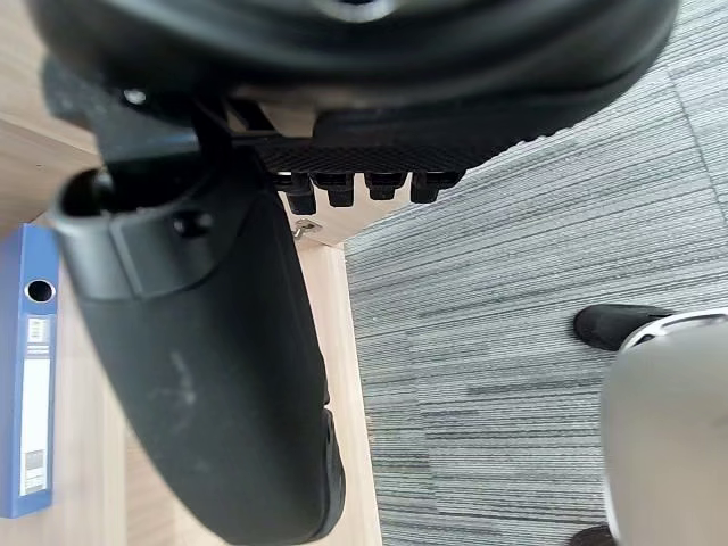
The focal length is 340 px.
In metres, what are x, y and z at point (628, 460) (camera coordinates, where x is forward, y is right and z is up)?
(0.154, 0.117, -0.083)

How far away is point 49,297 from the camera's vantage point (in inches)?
15.21

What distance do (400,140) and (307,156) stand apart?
0.75 inches

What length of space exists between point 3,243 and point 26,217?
0.043 meters

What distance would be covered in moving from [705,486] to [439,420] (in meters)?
0.513

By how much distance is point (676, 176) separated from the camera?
0.489m

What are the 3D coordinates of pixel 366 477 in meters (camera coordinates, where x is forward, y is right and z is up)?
(0.643, -0.008, -0.377)

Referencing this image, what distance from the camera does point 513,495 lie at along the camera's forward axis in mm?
538

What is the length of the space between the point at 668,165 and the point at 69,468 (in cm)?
82.8

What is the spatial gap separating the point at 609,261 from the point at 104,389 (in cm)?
65.6

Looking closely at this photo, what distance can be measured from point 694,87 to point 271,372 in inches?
28.00

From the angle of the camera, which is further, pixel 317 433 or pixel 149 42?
pixel 317 433

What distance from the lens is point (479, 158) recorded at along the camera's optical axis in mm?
72

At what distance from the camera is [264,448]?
67 mm

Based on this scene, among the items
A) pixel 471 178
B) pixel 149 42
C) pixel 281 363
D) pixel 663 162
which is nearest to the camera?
pixel 149 42

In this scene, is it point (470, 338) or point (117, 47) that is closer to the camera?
point (117, 47)

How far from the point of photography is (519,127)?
58 mm

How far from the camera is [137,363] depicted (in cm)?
5.5

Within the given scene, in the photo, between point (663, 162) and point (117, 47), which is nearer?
point (117, 47)

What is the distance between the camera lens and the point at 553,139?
577mm

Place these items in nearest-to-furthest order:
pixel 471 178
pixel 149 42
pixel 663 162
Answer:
pixel 149 42 < pixel 663 162 < pixel 471 178

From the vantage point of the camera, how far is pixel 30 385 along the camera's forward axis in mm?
357

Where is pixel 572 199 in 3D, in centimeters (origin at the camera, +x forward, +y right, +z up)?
(55.2, 32.4, 12.3)
